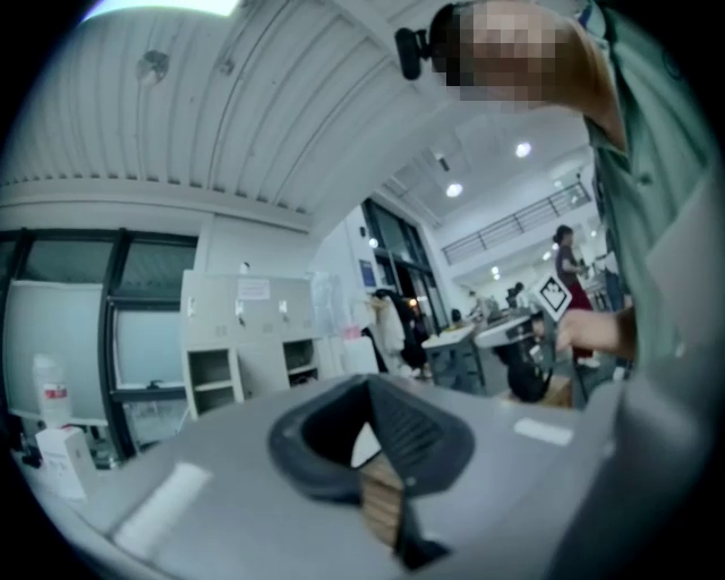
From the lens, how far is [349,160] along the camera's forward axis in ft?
4.345

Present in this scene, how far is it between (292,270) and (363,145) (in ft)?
4.644

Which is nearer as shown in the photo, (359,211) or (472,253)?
(359,211)

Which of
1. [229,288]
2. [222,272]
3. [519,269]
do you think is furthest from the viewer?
[519,269]

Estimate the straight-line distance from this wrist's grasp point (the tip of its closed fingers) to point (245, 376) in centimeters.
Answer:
109.9

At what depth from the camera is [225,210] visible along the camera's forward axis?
52.37 inches

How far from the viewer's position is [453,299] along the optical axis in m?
5.526

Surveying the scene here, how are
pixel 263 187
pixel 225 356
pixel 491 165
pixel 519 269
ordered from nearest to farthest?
pixel 225 356 → pixel 263 187 → pixel 491 165 → pixel 519 269

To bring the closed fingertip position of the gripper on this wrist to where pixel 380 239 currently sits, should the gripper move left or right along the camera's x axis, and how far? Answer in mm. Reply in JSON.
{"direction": "right", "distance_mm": 377}

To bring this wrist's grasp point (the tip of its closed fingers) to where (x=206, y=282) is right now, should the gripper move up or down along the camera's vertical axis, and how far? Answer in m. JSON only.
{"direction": "up", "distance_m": 0.093}

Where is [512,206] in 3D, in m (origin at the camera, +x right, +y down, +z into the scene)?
(5.256, -2.926, 4.536)

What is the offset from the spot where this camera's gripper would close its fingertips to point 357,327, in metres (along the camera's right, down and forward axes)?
(-0.070, 0.307, 1.440)

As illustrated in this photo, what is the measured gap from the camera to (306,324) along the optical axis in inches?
48.13

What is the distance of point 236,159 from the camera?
1.067 m

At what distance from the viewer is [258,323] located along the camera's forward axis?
988 mm

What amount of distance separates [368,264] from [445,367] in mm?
1871

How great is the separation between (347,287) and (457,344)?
148.2 centimetres

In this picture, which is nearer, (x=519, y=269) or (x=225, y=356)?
(x=225, y=356)

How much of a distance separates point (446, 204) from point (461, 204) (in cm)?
68.1

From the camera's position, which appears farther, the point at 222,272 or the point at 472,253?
the point at 472,253

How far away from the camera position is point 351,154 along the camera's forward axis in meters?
1.283

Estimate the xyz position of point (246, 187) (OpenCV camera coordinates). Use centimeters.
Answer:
(-121.1, -104.9, 139.2)

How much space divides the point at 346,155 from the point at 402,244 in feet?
12.652

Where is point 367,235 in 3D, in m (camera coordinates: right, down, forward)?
(0.064, -0.992, 3.030)

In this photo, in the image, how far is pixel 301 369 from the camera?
1.122 metres

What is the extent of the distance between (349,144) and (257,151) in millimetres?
819

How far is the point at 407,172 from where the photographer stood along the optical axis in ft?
13.793
